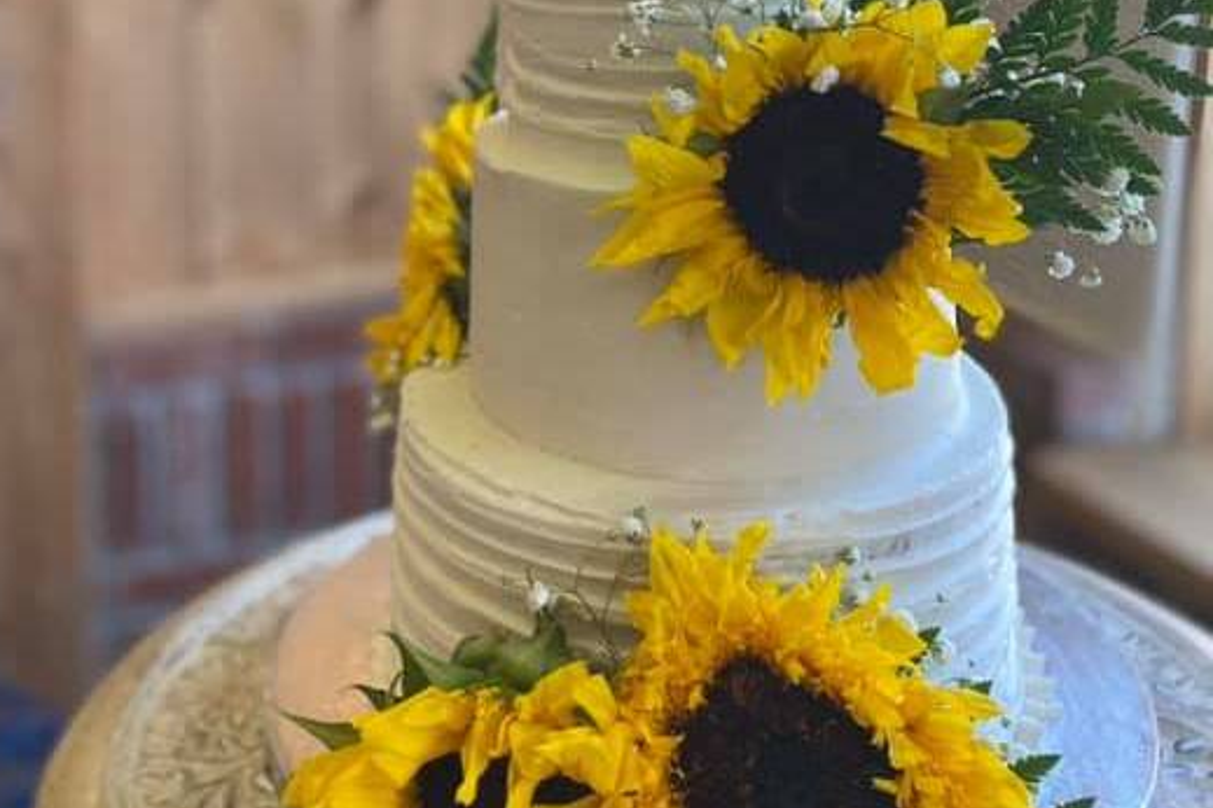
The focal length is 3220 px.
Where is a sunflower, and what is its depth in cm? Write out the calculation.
Position in the image: (823, 199)
Endpoints: (646, 316), (1020, 124)
Size in pixels = √((1020 - 646)² + (316 - 124)²) = 420 px
Real size ≈ 15.5 cm
Distance from the camera = focal length · real size / size in pixels = 3220 · 15.5 / 420 = 118.8 cm
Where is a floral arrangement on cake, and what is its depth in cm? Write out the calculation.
Position in the image: (438, 239)
Endpoints: (386, 416), (494, 19)
Size in pixels = √((494 - 386)² + (416 - 19)²) = 411 px
Real size ≈ 18.3 cm
Distance from the camera = focal length · real size / size in pixels = 3220 · 18.3 / 411 = 143.4 cm
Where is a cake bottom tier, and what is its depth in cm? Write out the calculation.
Position in the image: (814, 519)
Endpoints: (398, 514), (1010, 542)
Size in pixels = √((1010 - 398)² + (542 - 514)²) = 613 px
Real size ≈ 24.4 cm
Distance from the camera = focal length · real size / size in pixels = 3220 · 24.4 / 613 = 128.2 cm
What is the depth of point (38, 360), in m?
2.469
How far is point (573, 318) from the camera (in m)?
1.279
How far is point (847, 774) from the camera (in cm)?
118.3
